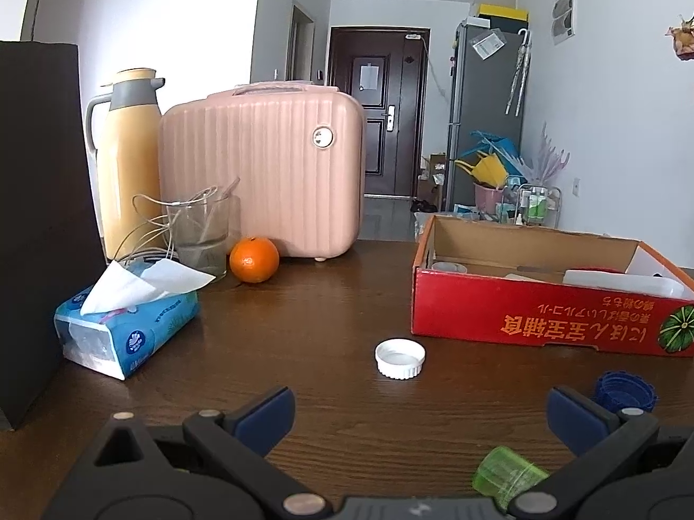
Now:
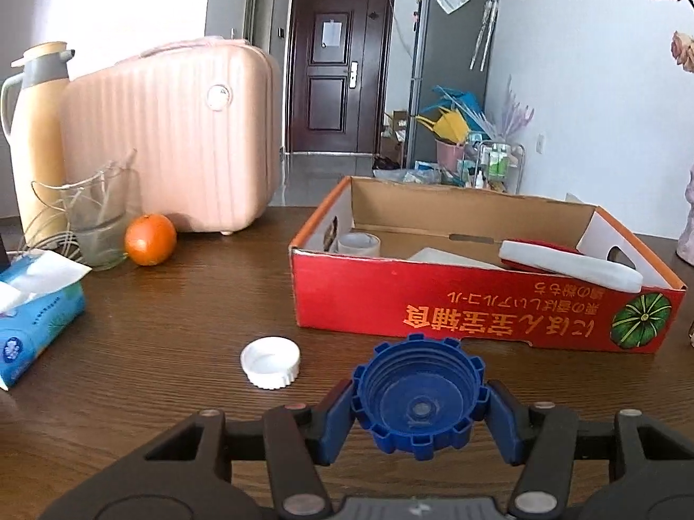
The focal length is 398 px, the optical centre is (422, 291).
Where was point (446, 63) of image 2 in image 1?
[483, 108]
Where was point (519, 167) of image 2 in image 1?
[556, 209]
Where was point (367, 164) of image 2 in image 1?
[405, 207]
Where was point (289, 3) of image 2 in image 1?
[327, 46]
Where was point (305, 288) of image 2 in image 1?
[423, 301]
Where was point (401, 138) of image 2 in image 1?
[438, 181]
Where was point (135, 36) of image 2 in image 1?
[182, 71]
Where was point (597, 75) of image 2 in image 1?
[629, 120]
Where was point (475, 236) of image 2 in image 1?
[539, 268]
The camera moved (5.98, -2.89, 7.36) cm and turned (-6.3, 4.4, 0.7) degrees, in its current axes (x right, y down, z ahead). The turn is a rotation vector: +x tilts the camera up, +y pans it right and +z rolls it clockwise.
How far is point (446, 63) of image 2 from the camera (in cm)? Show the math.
Match in image 1: (483, 108)
Lens distortion: too large to triangulate
Depth by eye ≈ 256.3 cm
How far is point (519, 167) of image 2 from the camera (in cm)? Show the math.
Match in image 1: (556, 209)
Lens distortion: too large to triangulate
Depth by eye ≈ 193.9 cm
